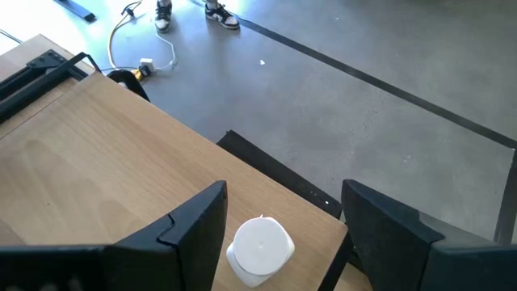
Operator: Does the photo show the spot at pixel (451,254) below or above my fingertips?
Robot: below
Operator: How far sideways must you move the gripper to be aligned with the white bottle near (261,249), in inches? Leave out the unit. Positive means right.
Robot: -0.5
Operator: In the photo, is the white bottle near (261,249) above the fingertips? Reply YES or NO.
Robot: NO
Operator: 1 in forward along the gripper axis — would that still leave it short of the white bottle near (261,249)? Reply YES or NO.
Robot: YES
